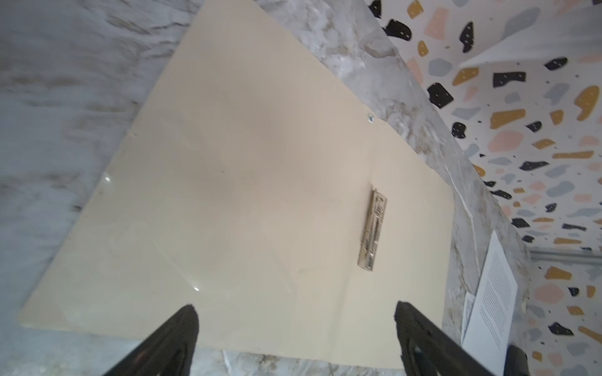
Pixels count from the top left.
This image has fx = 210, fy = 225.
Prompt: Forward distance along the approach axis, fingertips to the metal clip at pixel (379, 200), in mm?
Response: 201 mm.

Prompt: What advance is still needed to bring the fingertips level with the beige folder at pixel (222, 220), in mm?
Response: 99 mm.

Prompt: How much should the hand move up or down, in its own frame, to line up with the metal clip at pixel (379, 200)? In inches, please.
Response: Down: 2.0 in.

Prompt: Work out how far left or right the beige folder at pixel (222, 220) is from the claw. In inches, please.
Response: Left: 2.5 in.

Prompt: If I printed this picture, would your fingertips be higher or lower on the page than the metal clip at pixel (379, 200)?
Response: Lower.

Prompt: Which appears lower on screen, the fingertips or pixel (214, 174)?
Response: The fingertips.

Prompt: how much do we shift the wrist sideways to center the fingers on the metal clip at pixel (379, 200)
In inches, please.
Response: Right: 4.7 in.

